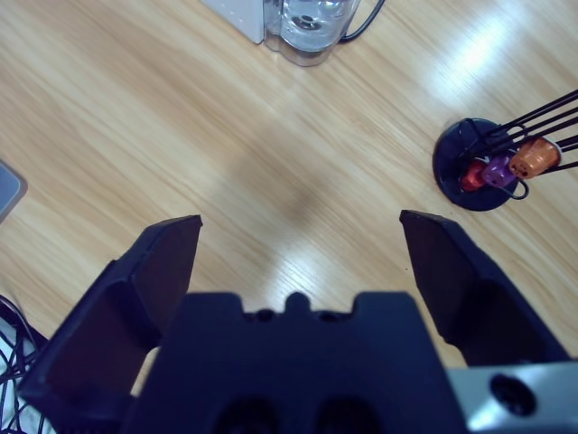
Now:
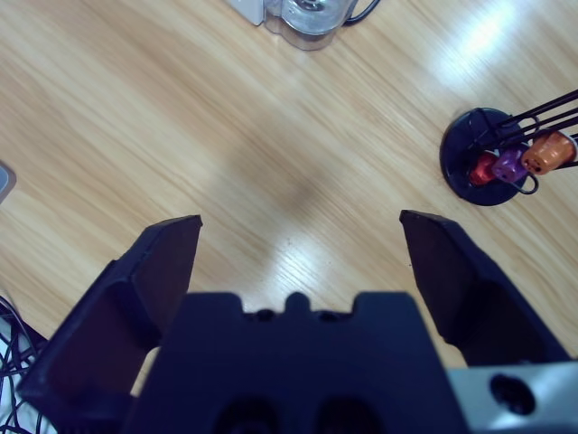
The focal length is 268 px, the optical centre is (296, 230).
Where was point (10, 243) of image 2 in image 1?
[19, 249]
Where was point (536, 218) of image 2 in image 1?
[528, 223]
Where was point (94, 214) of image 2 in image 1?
[102, 221]
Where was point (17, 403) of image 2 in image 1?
[20, 407]
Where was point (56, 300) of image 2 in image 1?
[63, 304]
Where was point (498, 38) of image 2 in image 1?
[485, 53]
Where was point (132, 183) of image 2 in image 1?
[139, 191]
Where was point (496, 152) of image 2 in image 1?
[486, 159]
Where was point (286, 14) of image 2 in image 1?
[285, 33]
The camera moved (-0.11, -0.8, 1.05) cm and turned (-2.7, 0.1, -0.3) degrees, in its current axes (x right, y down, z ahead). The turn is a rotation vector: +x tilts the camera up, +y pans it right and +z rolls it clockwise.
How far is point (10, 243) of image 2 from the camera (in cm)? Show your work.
Same point in image 1: (19, 249)
Lens distortion: too large to triangulate
Depth ≈ 25.7 cm
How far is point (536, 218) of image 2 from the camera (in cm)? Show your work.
Same point in image 1: (528, 223)
Lens distortion: small
With the camera's turn undone = (528, 223) rotated by (2.7, -0.1, 0.3) degrees = (528, 212)
Shift in x = 528 - 536 = -8 px, too small to triangulate
Depth ≈ 32.0 cm
